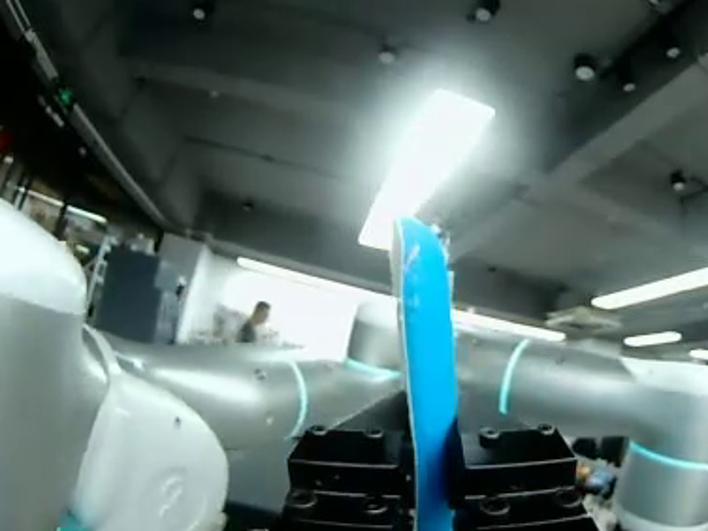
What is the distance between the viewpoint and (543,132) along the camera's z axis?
88.47 inches

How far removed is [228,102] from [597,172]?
2916mm

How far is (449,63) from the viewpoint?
2021 mm

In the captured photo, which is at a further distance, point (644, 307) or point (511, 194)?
point (644, 307)

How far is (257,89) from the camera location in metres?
2.634

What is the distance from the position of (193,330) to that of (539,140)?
14.611 feet

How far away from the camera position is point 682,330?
4.173m

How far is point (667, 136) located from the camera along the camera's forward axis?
70.26 inches

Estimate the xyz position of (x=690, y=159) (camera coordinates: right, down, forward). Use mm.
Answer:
(2148, -699, 1840)

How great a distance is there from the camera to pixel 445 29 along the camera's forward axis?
181.0 cm

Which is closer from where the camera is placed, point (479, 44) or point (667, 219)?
point (479, 44)

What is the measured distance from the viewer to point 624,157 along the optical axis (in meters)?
2.130

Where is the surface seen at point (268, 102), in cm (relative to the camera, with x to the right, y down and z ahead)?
(-67.5, -118.5, 274.7)

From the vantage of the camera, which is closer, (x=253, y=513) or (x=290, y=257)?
(x=253, y=513)

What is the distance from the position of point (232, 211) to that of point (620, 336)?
5794mm

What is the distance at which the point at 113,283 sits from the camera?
1.683 m

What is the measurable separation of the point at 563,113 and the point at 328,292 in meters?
3.602
